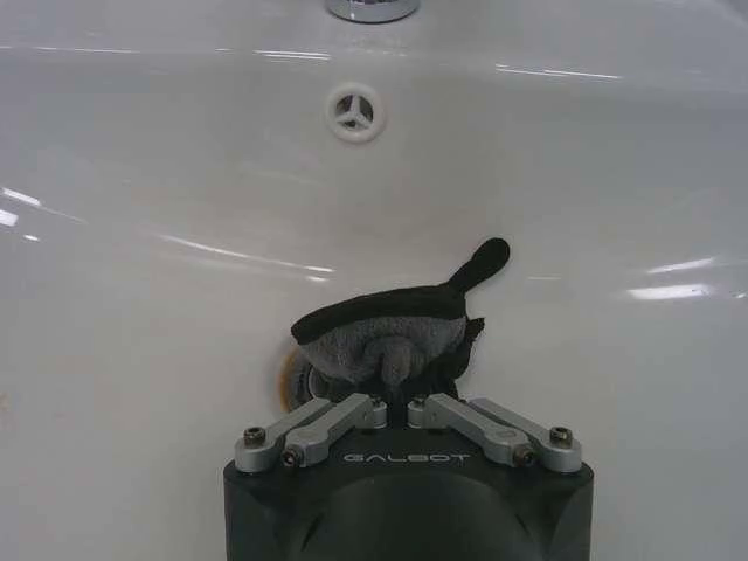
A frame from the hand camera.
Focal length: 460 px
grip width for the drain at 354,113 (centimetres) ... 2.8
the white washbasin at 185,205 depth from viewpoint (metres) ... 0.256
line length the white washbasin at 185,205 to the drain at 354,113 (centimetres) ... 11.0
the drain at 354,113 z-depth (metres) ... 0.219
